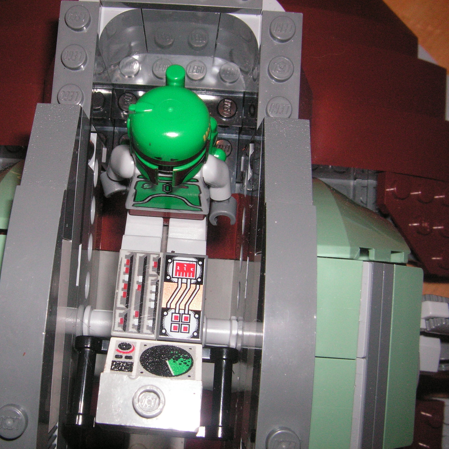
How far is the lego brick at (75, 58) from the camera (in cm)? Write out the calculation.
Endpoints: (80, 1), (70, 104)
Physical span ≈ 2.0 cm
Span in pixels = √((80 - 70)² + (104 - 1)²) = 103 px
Focal length ≈ 660 px
Depth = focal length · physical span / span in pixels = 660 · 2.0 / 103 = 12.8 cm
